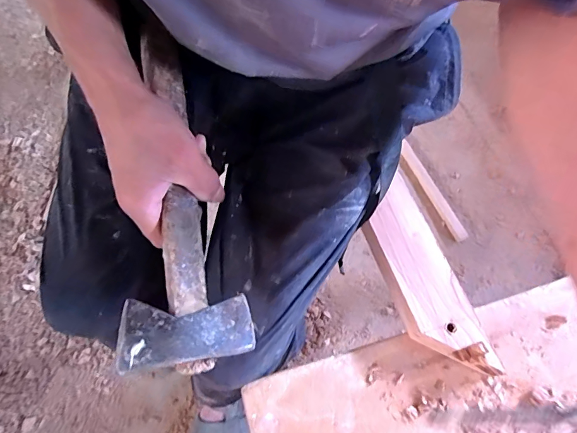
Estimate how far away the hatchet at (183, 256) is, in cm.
32.8
